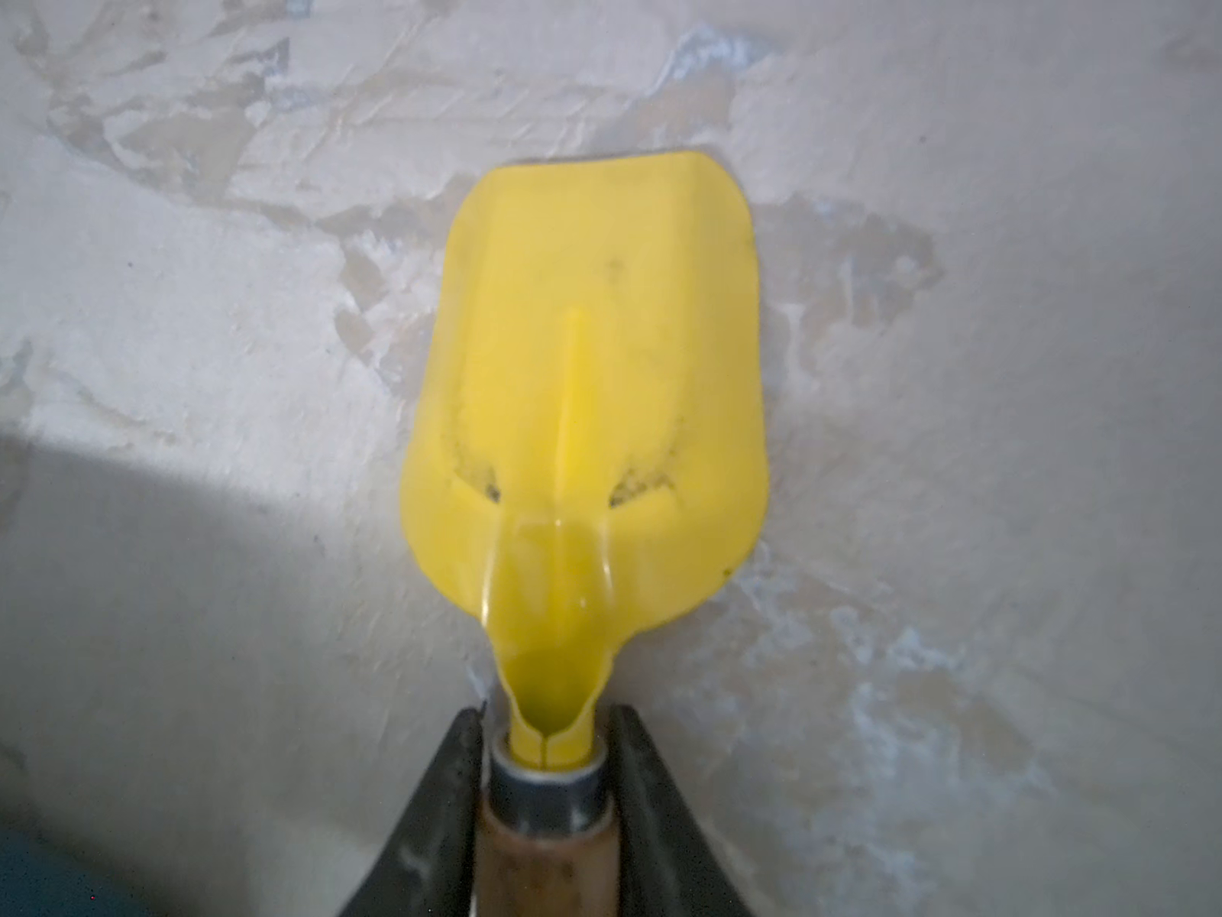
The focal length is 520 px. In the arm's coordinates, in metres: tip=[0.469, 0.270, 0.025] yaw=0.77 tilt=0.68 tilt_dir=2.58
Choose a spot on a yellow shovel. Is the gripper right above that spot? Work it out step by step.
Yellow shovel: pixel (587, 469)
Spot straight below the gripper: (549, 748)
Error right in the image: about 0.010 m
Error up in the image: about 0.043 m
Image right, in the arm's axes = (cos(yaw), sin(yaw)) = (cos(0.77), sin(0.77)) = (0.718, 0.696)
Image up, in the arm's axes = (-sin(yaw), cos(yaw)) = (-0.696, 0.718)
Move = error right * image right + error up * image up = 0.010 * (0.718, 0.696) + 0.043 * (-0.696, 0.718) = (-0.023, 0.038) m
Goal = tip + move = (0.469, 0.270) + (-0.023, 0.038) = (0.446, 0.308) m
Length of the move = sqrt((-0.023)^2 + 0.038^2) = 0.044 m
Lined up (within 0.02 m)? 0.044 >= 0.02, so no
